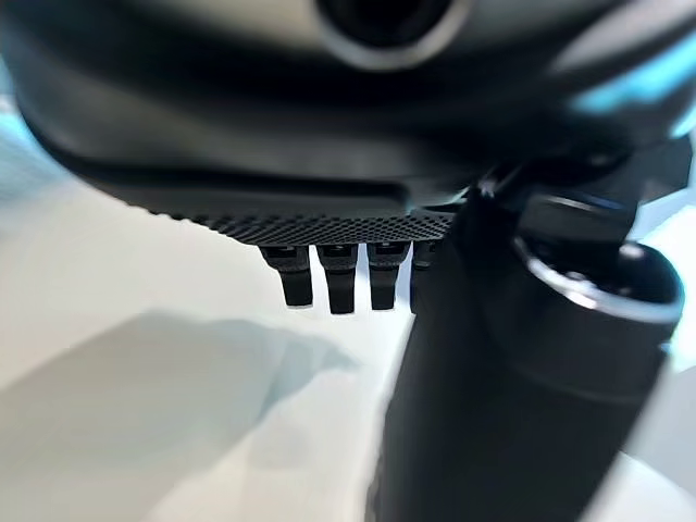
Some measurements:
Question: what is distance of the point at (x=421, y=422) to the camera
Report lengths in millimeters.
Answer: It's about 75mm away.

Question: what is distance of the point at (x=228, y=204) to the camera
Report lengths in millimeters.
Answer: It's about 65mm away.

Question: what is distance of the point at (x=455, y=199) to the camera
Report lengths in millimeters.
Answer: It's about 69mm away.

